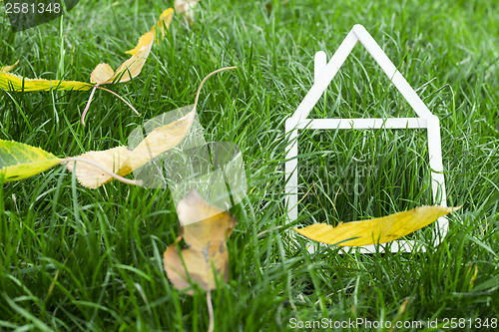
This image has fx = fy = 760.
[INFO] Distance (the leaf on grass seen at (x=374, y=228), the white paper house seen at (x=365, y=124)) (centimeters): 11.2
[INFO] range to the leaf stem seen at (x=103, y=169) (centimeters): 48.9
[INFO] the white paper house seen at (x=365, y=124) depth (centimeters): 59.1
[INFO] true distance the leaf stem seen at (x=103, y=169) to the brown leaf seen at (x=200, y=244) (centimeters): 8.1
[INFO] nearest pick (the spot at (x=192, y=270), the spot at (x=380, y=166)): spot at (x=192, y=270)
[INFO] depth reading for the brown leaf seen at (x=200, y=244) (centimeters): 46.8
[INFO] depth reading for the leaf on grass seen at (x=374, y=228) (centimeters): 50.8
